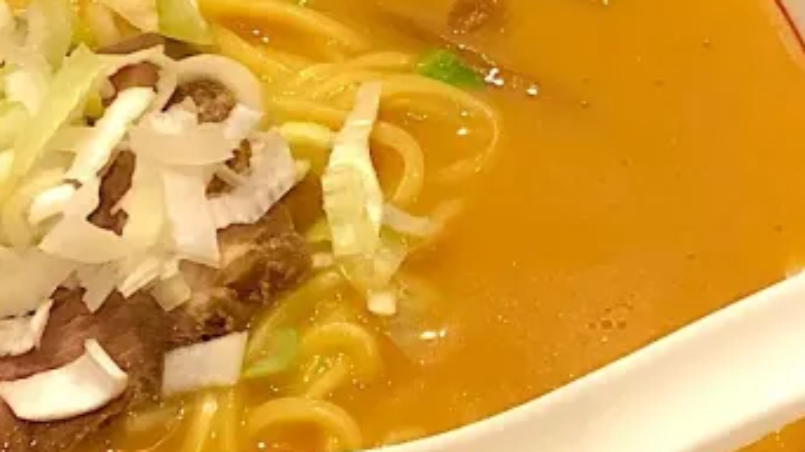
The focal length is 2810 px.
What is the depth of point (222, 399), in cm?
32.9
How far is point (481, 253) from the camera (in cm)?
33.4
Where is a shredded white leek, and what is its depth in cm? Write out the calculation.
Pixel: (67, 387)
Opposite edges: (5, 406), (123, 373)
Size in the image = sqrt((123 - 5)**2 + (406 - 373)**2) = 123 px
Actual size ~ 1.4 cm
Distance from the camera = focal length * actual size / size in the image = 2810 * 1.4 / 123 = 32.0 cm
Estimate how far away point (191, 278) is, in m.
0.330
